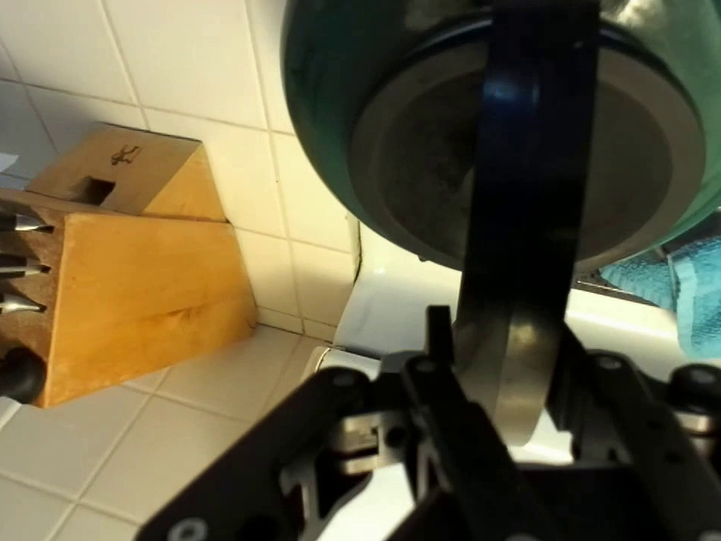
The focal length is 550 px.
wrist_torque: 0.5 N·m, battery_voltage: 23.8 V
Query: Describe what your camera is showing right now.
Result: A black gripper is at a long dark handle in front of a green vessel with a round base, with a wooden block holding utensils on a tiled counter to the left and a bit of blue cloth to the right.
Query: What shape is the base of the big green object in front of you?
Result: Round
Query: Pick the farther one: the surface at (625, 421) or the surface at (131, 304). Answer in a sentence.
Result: It would be the surface at (131, 304).
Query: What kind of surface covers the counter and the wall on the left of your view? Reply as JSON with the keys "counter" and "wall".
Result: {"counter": "pale square tiles", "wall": "pale square tiles"}
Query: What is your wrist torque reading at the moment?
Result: 0.5 N·m
